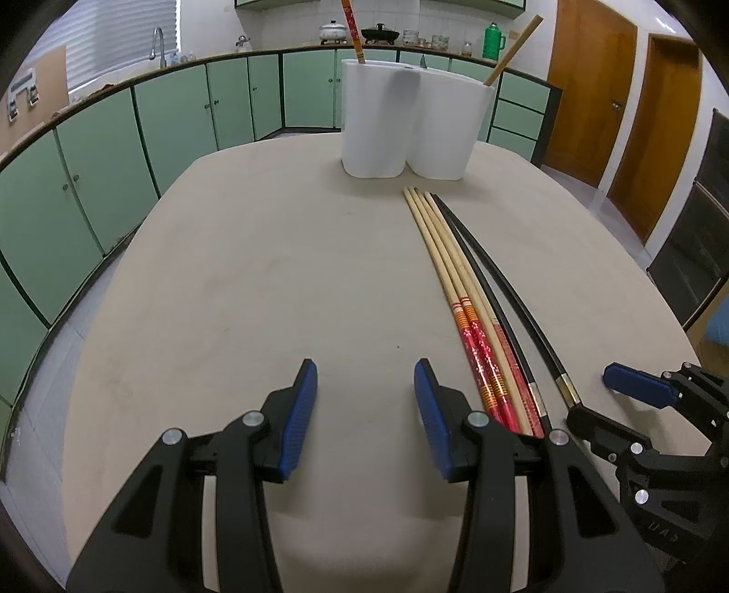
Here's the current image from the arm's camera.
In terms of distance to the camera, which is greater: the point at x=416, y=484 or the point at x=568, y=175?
The point at x=568, y=175.

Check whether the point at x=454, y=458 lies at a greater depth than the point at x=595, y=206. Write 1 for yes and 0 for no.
0

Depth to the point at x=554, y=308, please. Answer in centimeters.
16.5 cm.

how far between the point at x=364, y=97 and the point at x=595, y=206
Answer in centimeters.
240.5 cm.

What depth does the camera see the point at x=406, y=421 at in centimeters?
11.5 cm.

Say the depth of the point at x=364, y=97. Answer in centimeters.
19.5 cm.

